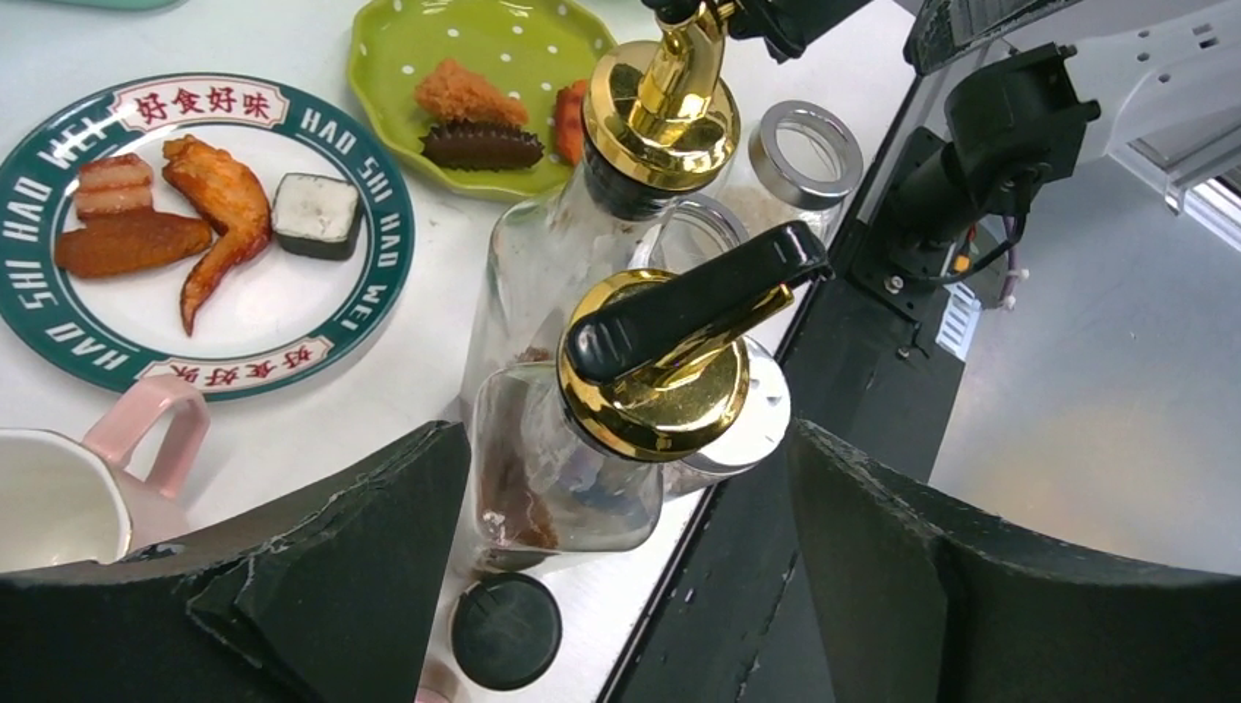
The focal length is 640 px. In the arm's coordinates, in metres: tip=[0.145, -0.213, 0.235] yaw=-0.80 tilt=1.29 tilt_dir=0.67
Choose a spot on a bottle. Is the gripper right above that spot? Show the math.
Bottle: pixel (591, 416)
Where the gripper would land: (622, 436)
Offset right in the picture ≈ -0.016 m
Offset up in the picture ≈ -0.008 m, after correcting for the viewing angle (in raw pixels, the point is above the landing spot)
Picture right, in the arm's axes = (cos(yaw), sin(yaw)) = (cos(-0.80), sin(-0.80)) = (0.697, -0.717)
Picture up, in the arm's axes = (-sin(yaw), cos(yaw)) = (0.717, 0.697)
Move = offset right · picture right + offset up · picture up = -0.016 · (0.697, -0.717) + (-0.008) · (0.717, 0.697) = (-0.017, 0.006) m
Target = tip + move = (0.145, -0.213) + (-0.017, 0.006) = (0.128, -0.207) m
Distance to move = √((-0.017)² + 0.006²) = 0.018 m
Lined up (within 0.02 m)? 0.018 < 0.02, so yes
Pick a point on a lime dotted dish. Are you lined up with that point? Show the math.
Lime dotted dish: pixel (531, 43)
Where the gripper would land: (622, 436)
Offset right in the picture ≈ -0.008 m
Offset up in the picture ≈ 0.349 m
Picture right, in the arm's axes = (cos(yaw), sin(yaw)) = (cos(-0.80), sin(-0.80)) = (0.697, -0.717)
Picture up, in the arm's axes = (-sin(yaw), cos(yaw)) = (0.717, 0.697)
Move = offset right · picture right + offset up · picture up = -0.008 · (0.697, -0.717) + 0.349 · (0.717, 0.697) = (0.245, 0.249) m
Target = tip + move = (0.145, -0.213) + (0.245, 0.249) = (0.390, 0.036) m
Distance to move = √(0.245² + 0.249²) = 0.349 m
Lined up (within 0.02 m)? 0.349 ≥ 0.02, so no
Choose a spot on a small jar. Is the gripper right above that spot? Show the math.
Small jar: pixel (786, 182)
Where the gripper would land: (622, 436)
Offset right in the picture ≈ 0.131 m
Offset up in the picture ≈ 0.189 m
Picture right, in the arm's axes = (cos(yaw), sin(yaw)) = (cos(-0.80), sin(-0.80)) = (0.697, -0.717)
Picture up, in the arm's axes = (-sin(yaw), cos(yaw)) = (0.717, 0.697)
Move = offset right · picture right + offset up · picture up = 0.131 · (0.697, -0.717) + 0.189 · (0.717, 0.697) = (0.227, 0.038) m
Target = tip + move = (0.145, -0.213) + (0.227, 0.038) = (0.372, -0.175) m
Distance to move = √(0.227² + 0.038²) = 0.230 m
Lined up (within 0.02 m)? 0.230 ≥ 0.02, so no
